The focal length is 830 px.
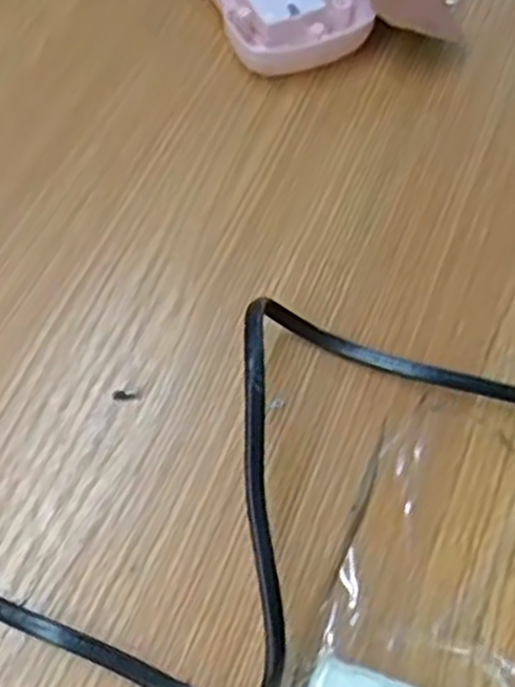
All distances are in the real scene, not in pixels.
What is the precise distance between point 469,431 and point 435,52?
0.499 feet

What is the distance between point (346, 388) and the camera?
0.253 m

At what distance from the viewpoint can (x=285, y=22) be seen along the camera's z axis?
1.012 feet

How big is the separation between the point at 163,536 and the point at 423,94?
0.620 ft

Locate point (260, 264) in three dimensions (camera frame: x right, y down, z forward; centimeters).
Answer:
(0.1, -2.6, 27.3)

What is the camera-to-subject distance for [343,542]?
0.232 meters

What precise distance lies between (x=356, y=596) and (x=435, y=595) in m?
0.022

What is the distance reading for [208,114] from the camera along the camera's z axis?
302 mm

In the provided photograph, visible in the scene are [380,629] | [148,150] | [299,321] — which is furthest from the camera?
[148,150]

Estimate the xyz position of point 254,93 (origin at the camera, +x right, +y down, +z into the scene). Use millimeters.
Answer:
(-1, -93, 308)

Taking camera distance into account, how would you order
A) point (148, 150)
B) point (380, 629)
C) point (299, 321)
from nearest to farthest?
point (380, 629) < point (299, 321) < point (148, 150)

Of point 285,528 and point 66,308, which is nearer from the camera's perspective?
point 285,528

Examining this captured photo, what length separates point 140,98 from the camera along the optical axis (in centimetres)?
30.7

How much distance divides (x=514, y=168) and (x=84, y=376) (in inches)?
6.59

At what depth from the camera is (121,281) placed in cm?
26.8

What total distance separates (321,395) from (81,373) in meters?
0.073

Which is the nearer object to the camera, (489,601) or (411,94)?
(489,601)

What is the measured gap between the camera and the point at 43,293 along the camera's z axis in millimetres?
265

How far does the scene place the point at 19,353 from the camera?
0.253 meters

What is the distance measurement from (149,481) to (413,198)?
0.439 ft

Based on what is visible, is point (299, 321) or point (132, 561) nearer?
point (132, 561)

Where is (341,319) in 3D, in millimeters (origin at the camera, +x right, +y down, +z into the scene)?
(26, -8, 263)

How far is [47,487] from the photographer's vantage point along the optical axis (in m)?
0.235
